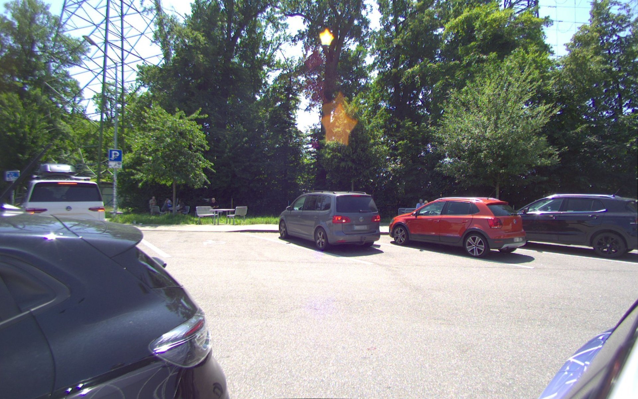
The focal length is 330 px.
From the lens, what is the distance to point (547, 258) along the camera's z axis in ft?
26.4

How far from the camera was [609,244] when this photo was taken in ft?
27.6

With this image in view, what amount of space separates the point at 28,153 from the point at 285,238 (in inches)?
1035

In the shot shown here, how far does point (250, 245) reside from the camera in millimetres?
9768

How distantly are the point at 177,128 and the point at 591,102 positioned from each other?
2910 cm

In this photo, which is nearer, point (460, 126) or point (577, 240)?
point (577, 240)

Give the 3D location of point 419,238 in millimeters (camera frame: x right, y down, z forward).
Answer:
(3101, 1231, 9741)

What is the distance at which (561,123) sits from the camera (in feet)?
74.8

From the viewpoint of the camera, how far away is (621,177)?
19.1 metres

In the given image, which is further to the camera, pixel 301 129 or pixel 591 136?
pixel 301 129

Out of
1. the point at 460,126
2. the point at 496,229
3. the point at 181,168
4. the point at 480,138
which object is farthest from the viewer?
the point at 460,126

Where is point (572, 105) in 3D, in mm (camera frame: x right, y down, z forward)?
(16703, -5645, 21387)

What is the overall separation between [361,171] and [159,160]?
418 inches

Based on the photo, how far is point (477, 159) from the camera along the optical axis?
17.7 metres

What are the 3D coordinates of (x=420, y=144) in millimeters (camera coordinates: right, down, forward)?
(7765, -3592, 24252)

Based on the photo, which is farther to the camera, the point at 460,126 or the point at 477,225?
the point at 460,126

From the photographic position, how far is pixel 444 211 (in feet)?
30.4

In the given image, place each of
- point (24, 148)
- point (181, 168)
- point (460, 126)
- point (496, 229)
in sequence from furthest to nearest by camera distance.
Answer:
point (24, 148)
point (460, 126)
point (181, 168)
point (496, 229)

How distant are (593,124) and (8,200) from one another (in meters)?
27.9

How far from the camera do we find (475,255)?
8.35 meters

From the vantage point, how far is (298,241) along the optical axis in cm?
1076

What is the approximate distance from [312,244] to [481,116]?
42.4ft

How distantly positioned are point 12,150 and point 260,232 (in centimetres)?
2551
